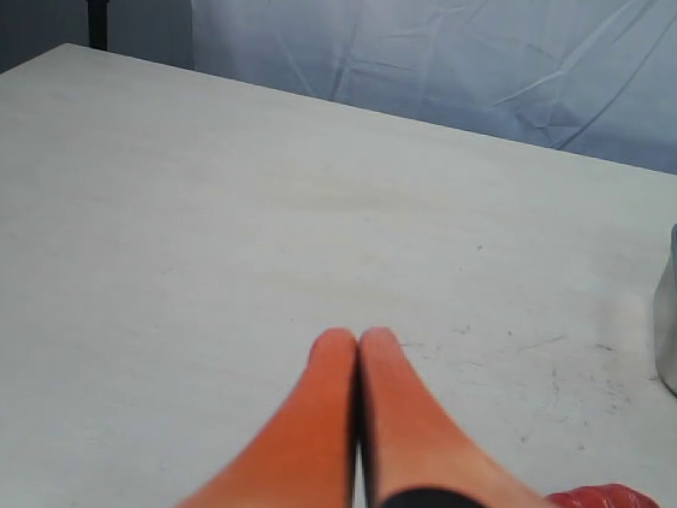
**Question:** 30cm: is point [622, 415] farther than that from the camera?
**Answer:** yes

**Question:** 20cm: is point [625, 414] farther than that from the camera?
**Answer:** yes

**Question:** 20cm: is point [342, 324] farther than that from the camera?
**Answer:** yes

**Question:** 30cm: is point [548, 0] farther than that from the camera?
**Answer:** yes

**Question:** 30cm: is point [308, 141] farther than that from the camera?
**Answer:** yes

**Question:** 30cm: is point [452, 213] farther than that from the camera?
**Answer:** yes

